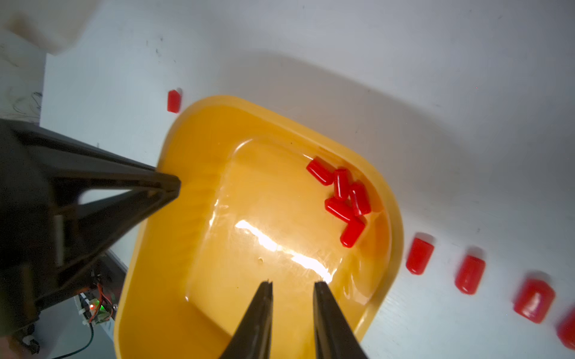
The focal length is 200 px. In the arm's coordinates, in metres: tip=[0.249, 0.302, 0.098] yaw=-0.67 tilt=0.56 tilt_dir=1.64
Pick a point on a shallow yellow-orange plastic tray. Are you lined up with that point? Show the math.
Shallow yellow-orange plastic tray: pixel (246, 228)
Where the gripper would land: (326, 235)
Error right in the picture ≈ -0.080 m
Error up in the picture ≈ -0.004 m
Picture right, in the arm's axes = (cos(yaw), sin(yaw)) = (cos(-0.67), sin(-0.67)) = (0.784, -0.621)
Picture up, in the arm's axes = (-sin(yaw), cos(yaw)) = (0.621, 0.784)
Move = error right × picture right + error up × picture up = -0.080 × (0.784, -0.621) + (-0.004) × (0.621, 0.784) = (-0.065, 0.047) m
Target = tip + move = (0.249, 0.302) + (-0.065, 0.047) = (0.184, 0.349) m
Length of the move = √((-0.065)² + 0.047²) = 0.080 m
Lined up (within 0.02 m)? 0.080 ≥ 0.02, so no
